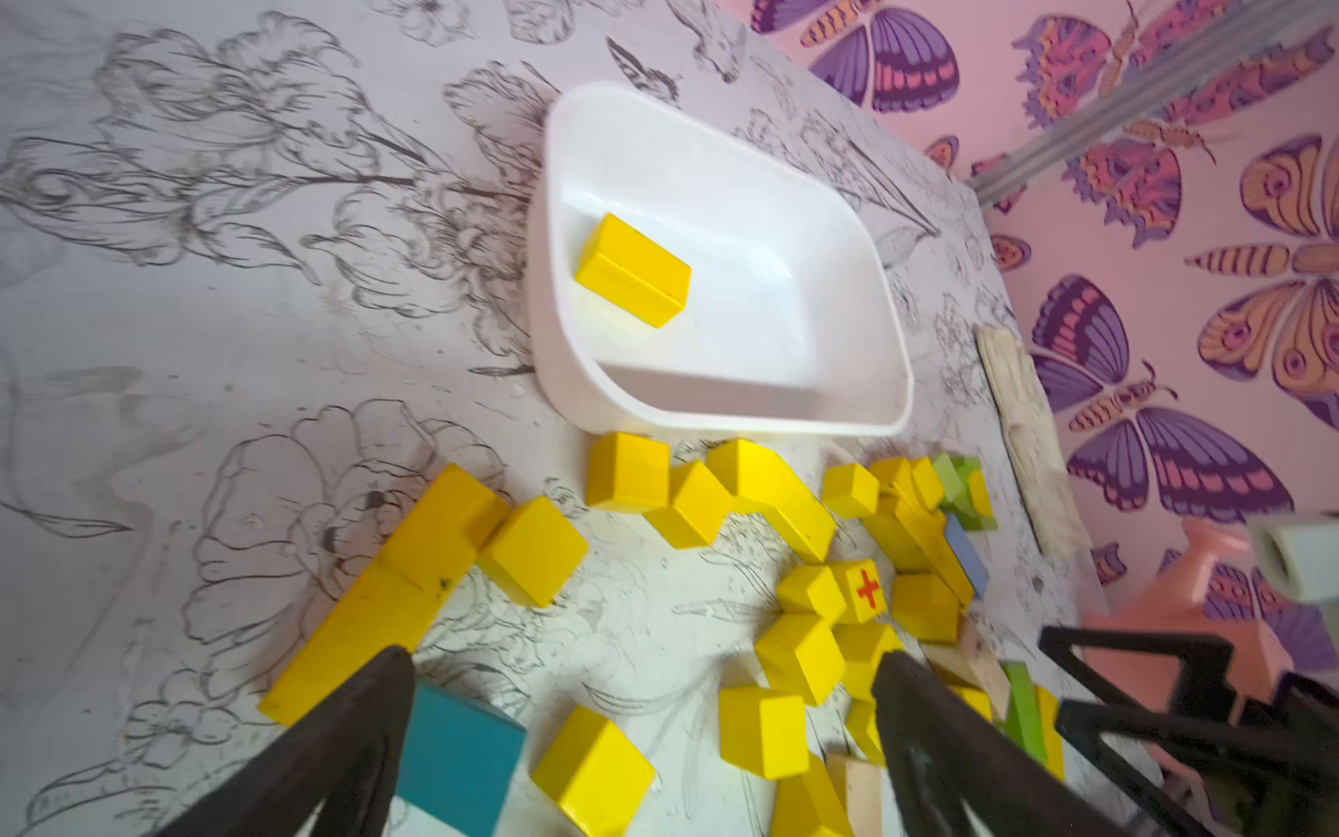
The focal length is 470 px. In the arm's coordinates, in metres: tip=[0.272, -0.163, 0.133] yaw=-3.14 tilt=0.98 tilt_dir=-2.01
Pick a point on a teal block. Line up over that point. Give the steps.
Teal block: pixel (456, 753)
Going straight down, the gripper lands at: (486, 645)
Offset right in the image ≈ -0.013 m
Offset up in the image ≈ -0.029 m
Image right, in the arm's axes = (cos(yaw), sin(yaw)) = (cos(-3.14), sin(-3.14)) = (-1.000, -0.002)
Image up, in the arm's axes = (-sin(yaw), cos(yaw)) = (0.002, -1.000)
Move = offset right × image right + offset up × image up = -0.013 × (-1.000, -0.002) + (-0.029) × (0.002, -1.000) = (0.013, 0.029) m
Goal = tip + move = (0.272, -0.163) + (0.013, 0.029) = (0.285, -0.134) m
Distance to move = √(0.013² + 0.029²) = 0.032 m
Lined up to begin with (within 0.02 m)? 0.032 ≥ 0.02, so no
